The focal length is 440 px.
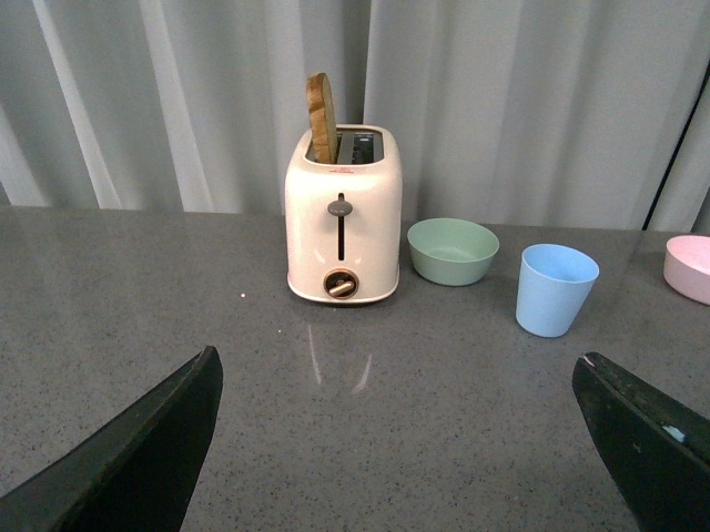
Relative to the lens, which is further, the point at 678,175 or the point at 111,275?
the point at 678,175

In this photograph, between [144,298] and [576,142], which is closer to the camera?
[144,298]

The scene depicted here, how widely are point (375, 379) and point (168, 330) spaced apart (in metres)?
0.238

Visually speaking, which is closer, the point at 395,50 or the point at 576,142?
the point at 395,50

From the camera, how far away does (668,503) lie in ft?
0.244

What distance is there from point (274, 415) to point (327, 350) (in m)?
0.096

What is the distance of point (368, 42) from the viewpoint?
57.3 centimetres

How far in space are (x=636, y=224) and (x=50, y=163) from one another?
99.2 cm

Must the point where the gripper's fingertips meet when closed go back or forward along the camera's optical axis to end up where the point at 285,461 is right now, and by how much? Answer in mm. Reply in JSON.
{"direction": "forward", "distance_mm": 251}

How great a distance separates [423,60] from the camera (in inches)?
24.50

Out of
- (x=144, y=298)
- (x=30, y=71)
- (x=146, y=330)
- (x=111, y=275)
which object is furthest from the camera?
(x=30, y=71)

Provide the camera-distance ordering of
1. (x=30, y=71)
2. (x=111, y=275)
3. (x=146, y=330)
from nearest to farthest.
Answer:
(x=146, y=330) → (x=111, y=275) → (x=30, y=71)

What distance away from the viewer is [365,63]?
2.033 ft

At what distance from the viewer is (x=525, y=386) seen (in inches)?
16.84

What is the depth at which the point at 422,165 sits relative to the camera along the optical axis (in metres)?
0.720

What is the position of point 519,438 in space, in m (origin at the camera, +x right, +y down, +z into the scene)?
(0.141, 0.142, 0.375)

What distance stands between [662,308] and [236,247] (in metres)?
0.576

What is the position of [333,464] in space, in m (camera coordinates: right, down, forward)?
(-0.017, 0.153, 0.350)

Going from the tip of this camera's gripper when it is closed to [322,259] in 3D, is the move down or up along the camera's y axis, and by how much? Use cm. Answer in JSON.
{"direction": "up", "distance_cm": 3.5}

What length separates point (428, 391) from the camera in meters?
0.419

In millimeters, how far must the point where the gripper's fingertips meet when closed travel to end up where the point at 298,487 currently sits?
277

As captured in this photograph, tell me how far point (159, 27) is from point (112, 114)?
0.170 meters

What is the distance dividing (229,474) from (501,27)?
23.61 inches

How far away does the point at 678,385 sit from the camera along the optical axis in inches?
17.03

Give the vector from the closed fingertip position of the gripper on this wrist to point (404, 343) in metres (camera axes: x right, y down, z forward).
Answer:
(0.045, 0.055, 0.377)

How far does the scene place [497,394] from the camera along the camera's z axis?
0.418 m

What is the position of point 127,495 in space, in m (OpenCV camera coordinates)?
(-0.035, 0.034, 0.067)
